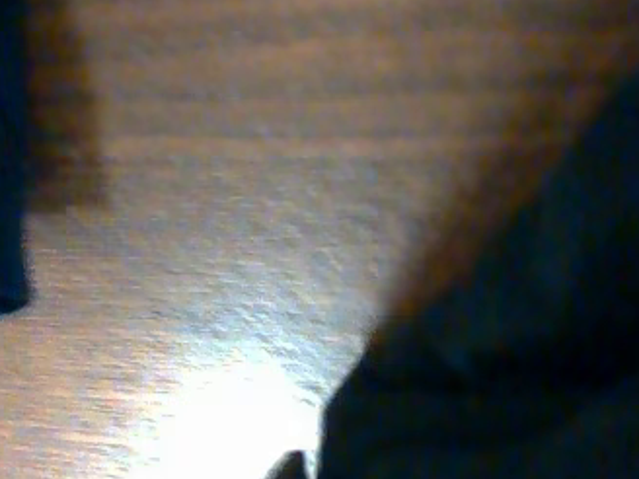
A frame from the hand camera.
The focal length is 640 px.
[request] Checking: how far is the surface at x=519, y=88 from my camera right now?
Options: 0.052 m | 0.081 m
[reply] 0.081 m
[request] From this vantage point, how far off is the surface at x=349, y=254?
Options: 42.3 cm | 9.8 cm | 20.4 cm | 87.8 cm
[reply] 9.8 cm
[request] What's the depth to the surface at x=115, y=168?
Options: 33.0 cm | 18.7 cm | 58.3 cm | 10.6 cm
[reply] 10.6 cm
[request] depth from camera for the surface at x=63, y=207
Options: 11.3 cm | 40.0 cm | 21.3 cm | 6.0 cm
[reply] 11.3 cm
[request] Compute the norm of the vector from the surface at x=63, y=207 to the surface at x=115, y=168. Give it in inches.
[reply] 0.6 in
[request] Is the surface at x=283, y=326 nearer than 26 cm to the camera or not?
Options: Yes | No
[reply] Yes
